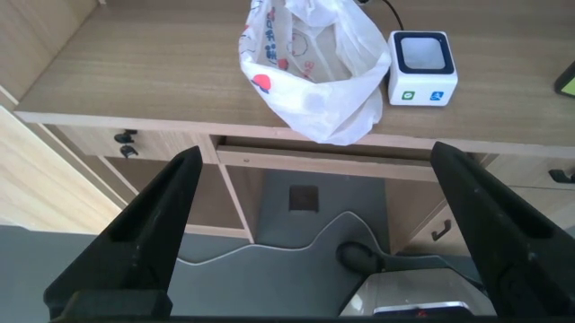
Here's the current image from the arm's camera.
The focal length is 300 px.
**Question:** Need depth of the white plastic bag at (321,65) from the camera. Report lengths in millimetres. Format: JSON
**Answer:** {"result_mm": 549}

